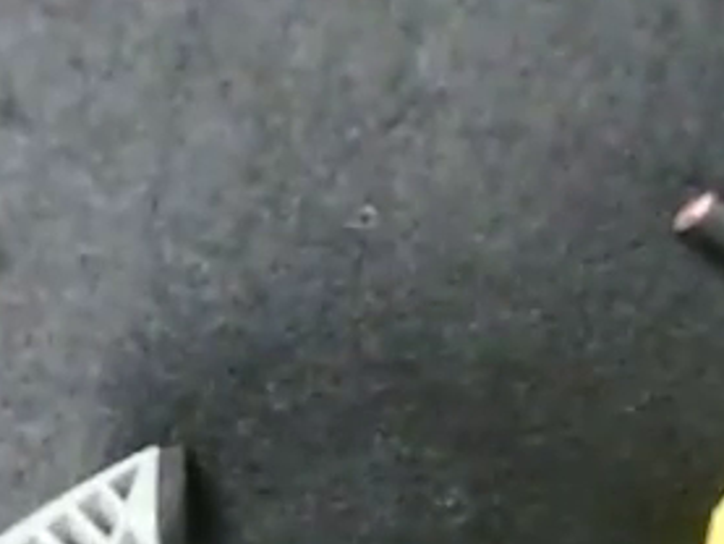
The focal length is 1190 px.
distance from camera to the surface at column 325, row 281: 110mm
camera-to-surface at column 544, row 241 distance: 111mm
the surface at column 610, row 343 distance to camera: 114mm
